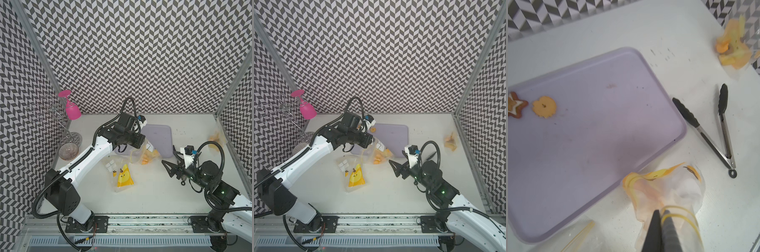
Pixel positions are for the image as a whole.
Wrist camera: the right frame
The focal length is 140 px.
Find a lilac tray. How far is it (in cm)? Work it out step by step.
Location: (584, 130)
Endpoints: (543, 75), (608, 193)
Apparent span = √((608 − 543)² + (193 − 75)²) = 135 px
Actual span ≈ 28.7 cm
Distance from the camera = focal length × actual span ÷ apparent span = 140 × 28.7 ÷ 135 = 29.8 cm
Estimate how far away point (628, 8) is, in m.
0.44
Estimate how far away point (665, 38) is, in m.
0.45
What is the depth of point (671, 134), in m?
0.36
